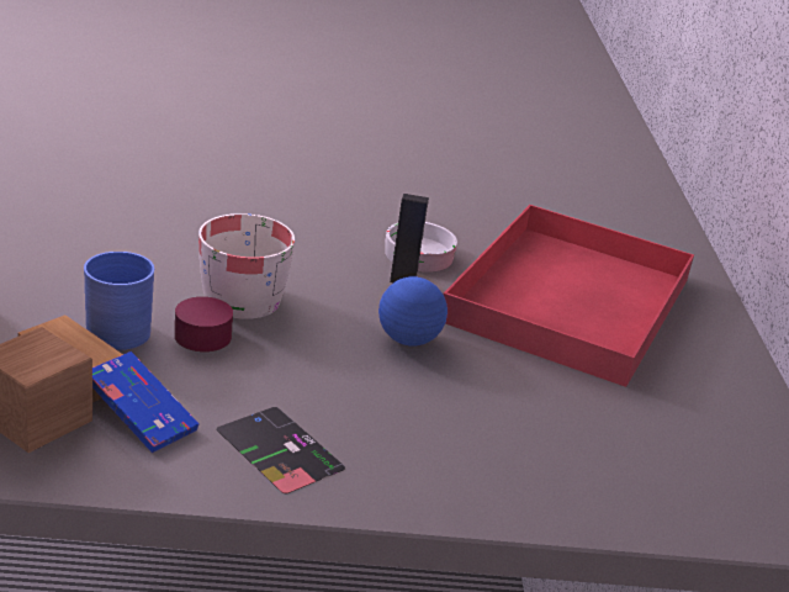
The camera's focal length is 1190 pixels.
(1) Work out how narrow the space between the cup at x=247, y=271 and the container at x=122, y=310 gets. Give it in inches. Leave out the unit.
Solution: 2.0
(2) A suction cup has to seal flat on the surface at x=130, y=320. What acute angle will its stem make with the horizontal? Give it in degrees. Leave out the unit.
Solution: 2
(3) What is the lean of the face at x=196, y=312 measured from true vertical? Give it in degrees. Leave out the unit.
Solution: 90
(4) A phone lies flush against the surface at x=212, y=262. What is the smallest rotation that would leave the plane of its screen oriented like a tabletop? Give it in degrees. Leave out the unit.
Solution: 86
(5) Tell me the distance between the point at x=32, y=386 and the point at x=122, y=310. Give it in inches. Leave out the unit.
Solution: 5.5
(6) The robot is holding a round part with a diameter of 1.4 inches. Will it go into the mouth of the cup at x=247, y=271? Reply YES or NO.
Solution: YES
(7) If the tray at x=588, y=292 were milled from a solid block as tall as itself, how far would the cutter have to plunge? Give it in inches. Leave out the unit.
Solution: 1.0
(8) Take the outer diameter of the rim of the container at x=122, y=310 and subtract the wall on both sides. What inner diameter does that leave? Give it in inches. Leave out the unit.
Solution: 2.0
